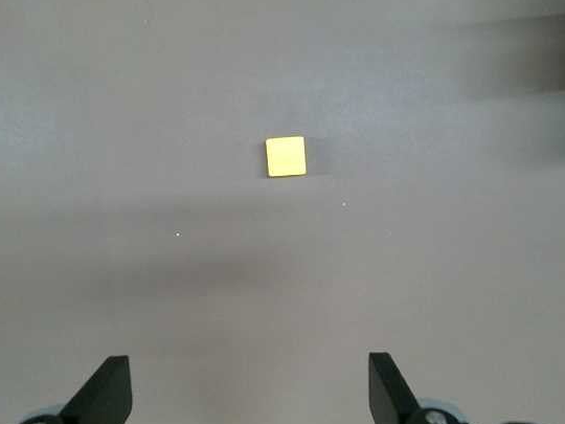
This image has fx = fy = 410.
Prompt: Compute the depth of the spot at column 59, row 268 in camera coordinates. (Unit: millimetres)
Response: 602mm.

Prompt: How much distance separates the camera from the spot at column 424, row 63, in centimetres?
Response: 55.1cm.

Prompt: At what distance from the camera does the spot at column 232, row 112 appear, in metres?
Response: 0.565m.

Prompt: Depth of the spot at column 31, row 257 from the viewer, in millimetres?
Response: 601mm.

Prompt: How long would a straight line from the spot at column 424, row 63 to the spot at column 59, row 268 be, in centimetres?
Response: 60.5cm.

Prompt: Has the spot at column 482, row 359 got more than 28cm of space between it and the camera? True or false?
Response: True.

